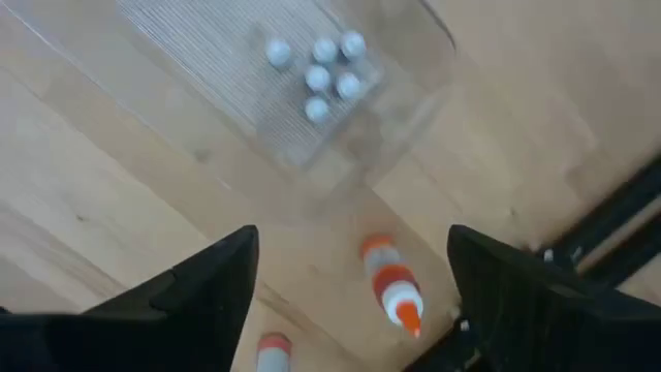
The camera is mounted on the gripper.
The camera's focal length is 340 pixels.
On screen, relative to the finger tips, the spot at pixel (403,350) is lower.
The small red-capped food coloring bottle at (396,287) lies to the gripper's right.
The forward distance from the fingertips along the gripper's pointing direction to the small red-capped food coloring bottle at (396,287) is 106 millimeters.
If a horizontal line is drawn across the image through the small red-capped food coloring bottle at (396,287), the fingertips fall above it.
